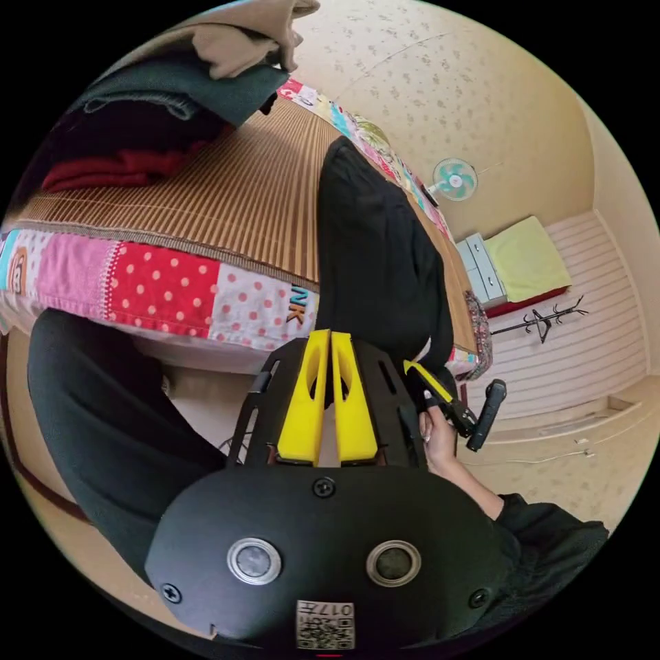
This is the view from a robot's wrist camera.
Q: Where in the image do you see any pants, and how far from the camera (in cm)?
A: column 374, row 254, 35.9 cm
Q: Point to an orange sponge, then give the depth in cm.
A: Orange sponge not found.
